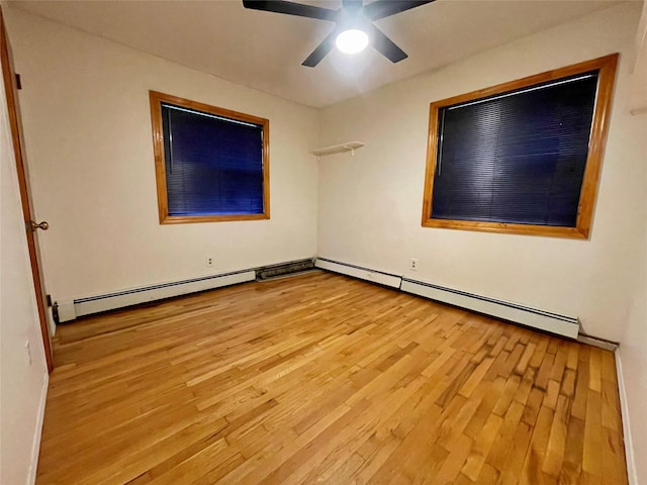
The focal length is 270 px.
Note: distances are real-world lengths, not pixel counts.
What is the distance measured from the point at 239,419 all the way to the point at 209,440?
0.54 feet

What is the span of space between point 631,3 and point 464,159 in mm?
1466

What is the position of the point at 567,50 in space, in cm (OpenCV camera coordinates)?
(202, -160, 225)

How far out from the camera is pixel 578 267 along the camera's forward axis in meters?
2.31

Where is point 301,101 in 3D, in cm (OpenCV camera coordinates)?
(-32, -210, 403)

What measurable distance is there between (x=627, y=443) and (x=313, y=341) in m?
1.83

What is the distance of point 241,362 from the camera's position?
1958 mm

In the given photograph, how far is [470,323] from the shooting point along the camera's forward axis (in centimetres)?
264

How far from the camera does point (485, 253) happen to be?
2818 millimetres

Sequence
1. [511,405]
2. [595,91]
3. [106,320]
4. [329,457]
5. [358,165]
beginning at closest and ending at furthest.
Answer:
[329,457] → [511,405] → [595,91] → [106,320] → [358,165]

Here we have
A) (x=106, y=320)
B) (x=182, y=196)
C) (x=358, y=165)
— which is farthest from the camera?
(x=358, y=165)

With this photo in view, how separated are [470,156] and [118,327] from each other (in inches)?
151

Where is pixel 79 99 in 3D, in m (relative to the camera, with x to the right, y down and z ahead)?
(-2.21, -1.29, 2.45)

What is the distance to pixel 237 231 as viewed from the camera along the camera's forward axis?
12.0 ft

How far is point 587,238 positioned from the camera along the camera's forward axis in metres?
2.25

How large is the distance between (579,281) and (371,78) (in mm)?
2973

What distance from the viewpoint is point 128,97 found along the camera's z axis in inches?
107

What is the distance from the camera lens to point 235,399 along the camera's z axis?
1596 millimetres

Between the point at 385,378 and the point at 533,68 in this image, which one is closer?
the point at 385,378

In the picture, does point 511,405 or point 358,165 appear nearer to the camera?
point 511,405

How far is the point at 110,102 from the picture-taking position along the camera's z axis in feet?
8.57

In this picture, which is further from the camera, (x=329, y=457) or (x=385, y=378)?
(x=385, y=378)

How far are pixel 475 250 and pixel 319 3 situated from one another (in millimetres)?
2647
